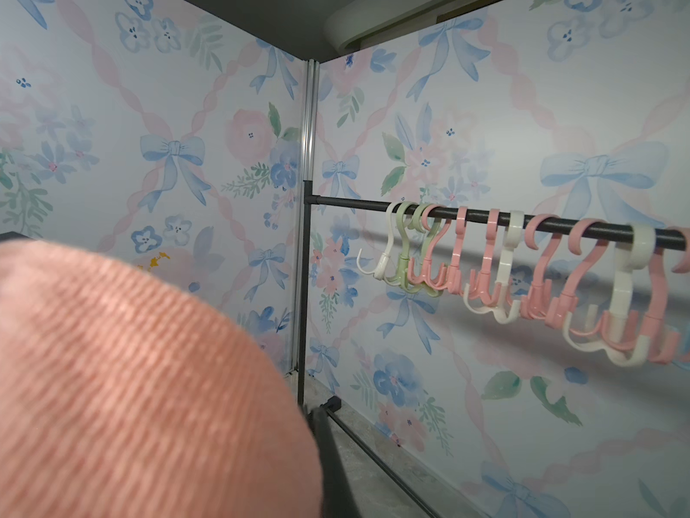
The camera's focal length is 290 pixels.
Identify whichever of the point at (x=303, y=109) and the point at (x=66, y=88) lies farther from the camera. Reply in plain English.
=> Between the point at (x=303, y=109) and the point at (x=66, y=88), the more distant from the lens is the point at (x=303, y=109).
how far between the point at (x=66, y=88) and the point at (x=303, y=109)
I need it in centimetres. Reply in plain English.
=> The direct distance between the point at (x=66, y=88) and the point at (x=303, y=109) works out to 57.3 cm.
The point at (x=393, y=443) and the point at (x=476, y=461): which one is nearer to the camera? Reply in plain English.
=> Looking at the point at (x=393, y=443) and the point at (x=476, y=461), the camera sits closer to the point at (x=476, y=461).
Can you tell how far the point at (x=413, y=325) is from the camera? I need it in centimetres. Reply in plain English.
=> As far as I can tell, the point at (x=413, y=325) is 74.7 cm from the camera.
I want to know how far the point at (x=198, y=219) is from the camera. I need it in centimetres. Reply in plain English.
=> The camera depth at the point at (x=198, y=219) is 71.0 cm.
Estimate depth: the point at (x=200, y=155). I need it in centimetres. Reply in plain English.
=> The z-distance from the camera to the point at (x=200, y=155) is 67.9 cm.
If I drew a straight line from the point at (x=413, y=325) to the point at (x=476, y=461), how long would it be? I need it in centimetres. Reply in plain English.
=> The distance separating the point at (x=413, y=325) and the point at (x=476, y=461) is roughly 29.4 cm.
